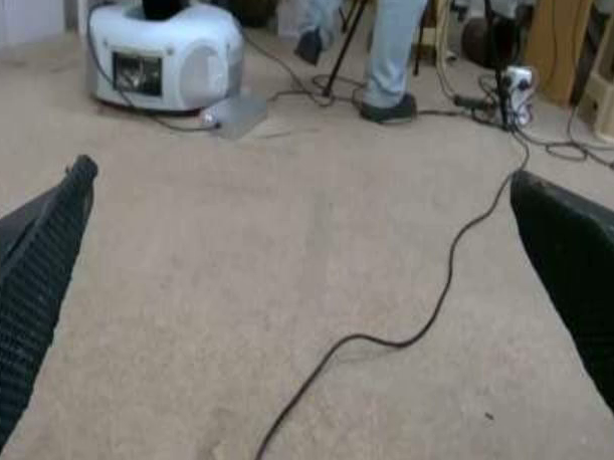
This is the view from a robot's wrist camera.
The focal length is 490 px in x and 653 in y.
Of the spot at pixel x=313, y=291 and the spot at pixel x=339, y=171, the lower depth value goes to the spot at pixel x=313, y=291.
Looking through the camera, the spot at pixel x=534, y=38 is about 2.20m away.
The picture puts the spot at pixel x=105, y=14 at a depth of 1.43m.
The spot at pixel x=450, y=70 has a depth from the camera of 2.30m.
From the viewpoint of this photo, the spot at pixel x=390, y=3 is 1.52m away.
